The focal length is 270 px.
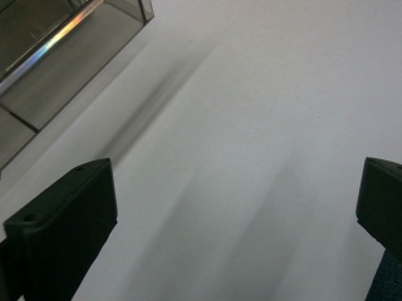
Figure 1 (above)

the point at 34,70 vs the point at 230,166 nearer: the point at 34,70
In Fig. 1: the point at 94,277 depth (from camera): 0.122 metres
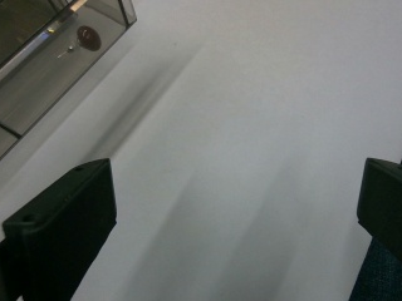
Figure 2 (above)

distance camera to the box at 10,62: 0.098 metres
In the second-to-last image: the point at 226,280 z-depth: 0.117 metres
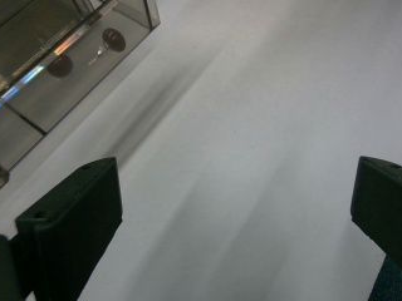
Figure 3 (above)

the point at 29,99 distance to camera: 0.108 metres
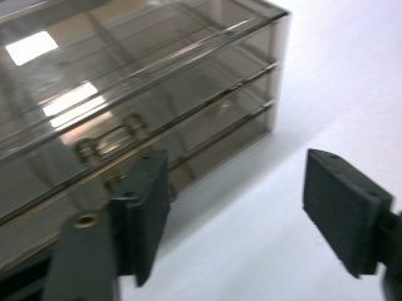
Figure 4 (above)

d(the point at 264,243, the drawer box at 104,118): 0.127 metres
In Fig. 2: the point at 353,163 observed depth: 0.134 metres
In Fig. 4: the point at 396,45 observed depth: 0.291 metres
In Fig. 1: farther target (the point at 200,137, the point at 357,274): the point at 200,137
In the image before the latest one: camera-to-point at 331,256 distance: 0.118 metres
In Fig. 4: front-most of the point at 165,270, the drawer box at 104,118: the drawer box at 104,118
